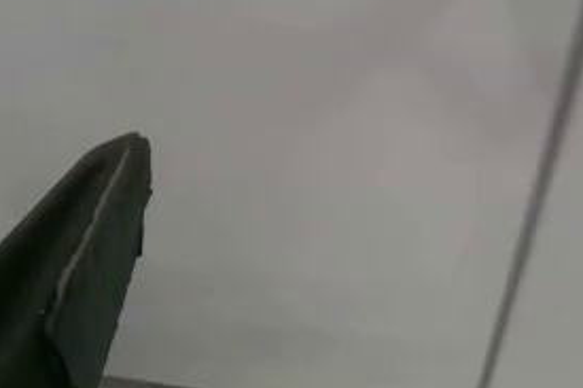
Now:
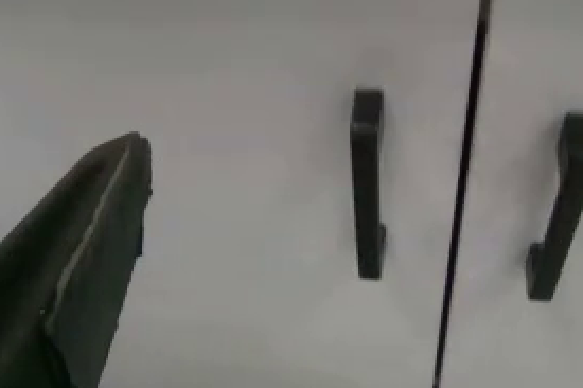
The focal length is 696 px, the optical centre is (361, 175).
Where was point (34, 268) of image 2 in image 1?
on the gripper
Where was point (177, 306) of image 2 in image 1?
[201, 65]
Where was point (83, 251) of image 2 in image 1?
on the gripper
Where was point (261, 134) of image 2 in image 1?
out of view
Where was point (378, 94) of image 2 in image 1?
out of view
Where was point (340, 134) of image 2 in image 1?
out of view
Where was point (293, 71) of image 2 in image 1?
out of view
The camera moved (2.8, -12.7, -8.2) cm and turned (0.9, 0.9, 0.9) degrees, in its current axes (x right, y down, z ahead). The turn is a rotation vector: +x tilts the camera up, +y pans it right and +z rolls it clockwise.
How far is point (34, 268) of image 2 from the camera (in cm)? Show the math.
Match in image 1: it moves with the camera, so can't triangulate
Estimated depth ~ 9.0 cm
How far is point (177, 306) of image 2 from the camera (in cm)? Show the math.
Match in image 1: (201, 65)
Lens distortion: small
Corrected for the turn = (201, 65) rotated by (-0.9, -0.9, -0.9) degrees = (188, 78)
Parallax in y = 78 - 306 = -228 px
Pixels from centre = 78 - 175 = -97 px
Depth = (focal length * move down - pixels from centre * move ahead) / parallax = (696 * (-12.7) - (-97) * (-8.2)) / (-228) = (-8839.2 - 795.4) / (-228) = -9634.6 / (-228) = 42.3 cm
